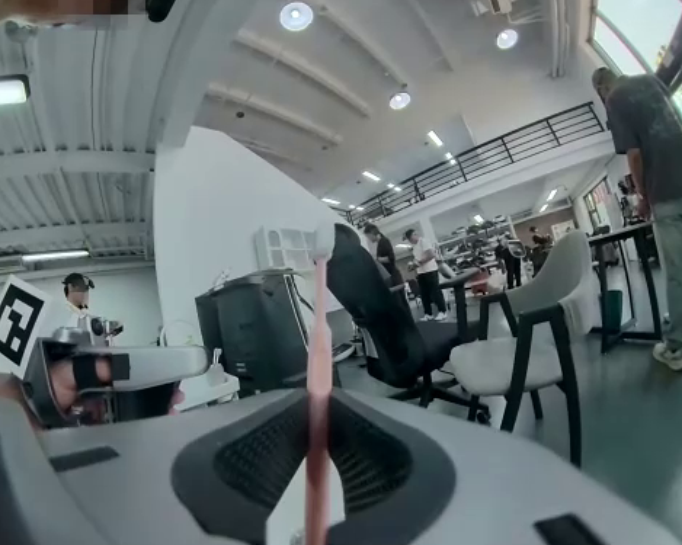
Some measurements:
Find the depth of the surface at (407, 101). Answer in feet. 13.7
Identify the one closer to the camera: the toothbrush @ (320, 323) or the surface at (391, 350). toothbrush @ (320, 323)
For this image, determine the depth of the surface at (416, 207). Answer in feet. 18.1
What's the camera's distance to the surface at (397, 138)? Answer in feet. 19.0
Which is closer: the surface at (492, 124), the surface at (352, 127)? surface at (492, 124)
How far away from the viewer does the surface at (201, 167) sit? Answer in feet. 6.3
